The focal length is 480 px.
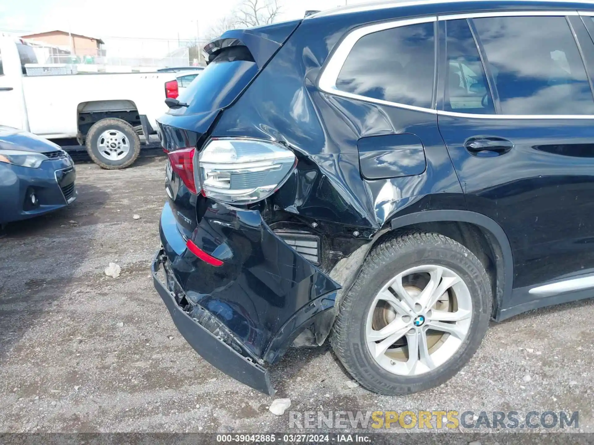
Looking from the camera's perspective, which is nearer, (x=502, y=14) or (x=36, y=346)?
(x=502, y=14)

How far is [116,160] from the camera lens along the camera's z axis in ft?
29.3

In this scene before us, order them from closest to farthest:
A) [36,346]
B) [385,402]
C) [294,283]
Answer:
[294,283]
[385,402]
[36,346]

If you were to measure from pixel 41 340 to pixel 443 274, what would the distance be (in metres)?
2.60

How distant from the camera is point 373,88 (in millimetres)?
2330

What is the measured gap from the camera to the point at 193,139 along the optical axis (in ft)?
7.41

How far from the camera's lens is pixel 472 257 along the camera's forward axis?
2480mm

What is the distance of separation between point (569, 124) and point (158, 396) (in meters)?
2.67

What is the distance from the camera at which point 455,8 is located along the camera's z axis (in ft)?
8.04

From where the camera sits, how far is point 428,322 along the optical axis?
252 centimetres

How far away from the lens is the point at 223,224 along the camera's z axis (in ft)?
7.35

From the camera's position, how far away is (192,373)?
2812 mm

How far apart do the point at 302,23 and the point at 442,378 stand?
6.51ft

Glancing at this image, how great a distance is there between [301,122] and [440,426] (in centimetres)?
164

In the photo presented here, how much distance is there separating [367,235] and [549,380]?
1453 mm

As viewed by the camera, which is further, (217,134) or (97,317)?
(97,317)

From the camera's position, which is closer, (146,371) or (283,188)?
(283,188)

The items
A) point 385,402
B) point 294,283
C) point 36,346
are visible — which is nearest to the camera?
point 294,283

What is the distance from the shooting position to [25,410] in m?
2.54

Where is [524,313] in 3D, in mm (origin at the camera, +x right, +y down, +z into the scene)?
(1601, 643, 3383)

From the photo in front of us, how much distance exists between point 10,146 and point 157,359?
3527mm

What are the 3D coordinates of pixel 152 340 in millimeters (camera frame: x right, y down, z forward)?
(-945, 775, 3150)

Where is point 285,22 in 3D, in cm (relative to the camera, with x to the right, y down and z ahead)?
(-6, -98, 236)
